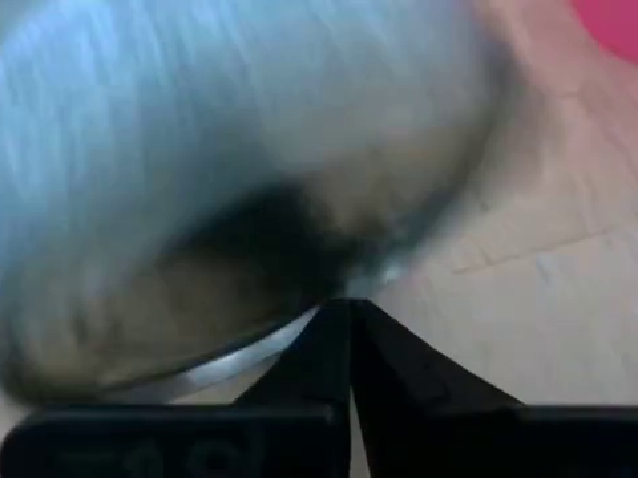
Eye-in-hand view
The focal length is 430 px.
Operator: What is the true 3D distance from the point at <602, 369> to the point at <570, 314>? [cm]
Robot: 1.4
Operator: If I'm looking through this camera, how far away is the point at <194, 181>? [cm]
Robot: 12.8
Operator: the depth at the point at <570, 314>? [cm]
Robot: 10.9
